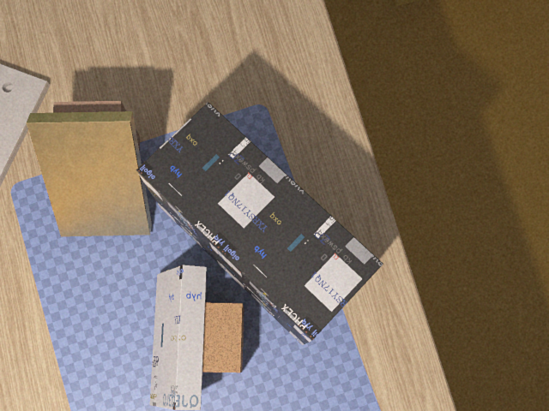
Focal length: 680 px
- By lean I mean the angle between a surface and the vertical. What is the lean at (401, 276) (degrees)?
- 90 deg.
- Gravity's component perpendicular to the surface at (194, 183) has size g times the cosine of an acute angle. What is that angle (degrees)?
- 0 deg.
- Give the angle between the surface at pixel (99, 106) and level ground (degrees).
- 0 deg.
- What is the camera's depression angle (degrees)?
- 77 deg.
